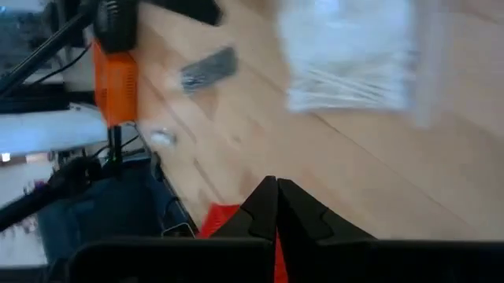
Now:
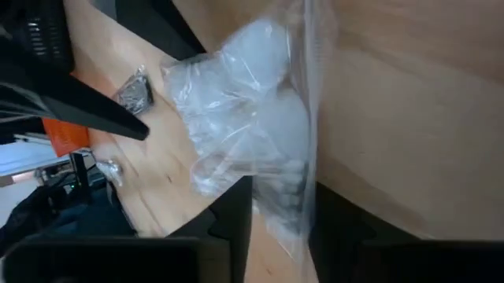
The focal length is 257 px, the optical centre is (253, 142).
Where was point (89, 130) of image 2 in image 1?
[139, 102]
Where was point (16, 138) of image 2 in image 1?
[69, 107]
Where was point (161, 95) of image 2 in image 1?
[246, 64]
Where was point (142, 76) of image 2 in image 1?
[227, 48]
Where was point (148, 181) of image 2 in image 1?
[208, 145]
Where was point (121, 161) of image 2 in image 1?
[176, 131]
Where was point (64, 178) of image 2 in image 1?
[100, 152]
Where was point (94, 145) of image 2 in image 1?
[142, 118]
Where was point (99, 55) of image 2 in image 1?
[174, 33]
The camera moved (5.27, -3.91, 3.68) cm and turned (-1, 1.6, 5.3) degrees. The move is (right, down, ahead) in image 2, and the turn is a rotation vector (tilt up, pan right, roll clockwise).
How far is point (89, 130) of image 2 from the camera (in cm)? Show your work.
In image 1: (139, 102)
Lens distortion: small
With the camera's turn undone = (139, 102) rotated by (1, -1.6, -5.3) degrees = (127, 108)
Parallax in x = 127 - 89 = 38 px
Pixels from centre = 127 - 253 = -126 px
Depth = (focal length * move right - pixels from centre * move ahead) / parallax = (257 * 5.27 - (-126) * 3.68) / 38 = (1354.39 - (-463.68)) / 38 = 1818.07 / 38 = 47.8 cm
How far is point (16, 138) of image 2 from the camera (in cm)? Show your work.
In image 1: (69, 107)
Lens distortion: small
With the camera's turn undone = (69, 107) rotated by (1, -1.6, -5.3) degrees = (55, 120)
Parallax in x = 55 - 16 = 39 px
Pixels from centre = 55 - 253 = -198 px
Depth = (focal length * move right - pixels from centre * move ahead) / parallax = (257 * 5.27 - (-198) * 3.68) / 39 = (1354.39 - (-728.64)) / 39 = 2083.03 / 39 = 53.4 cm
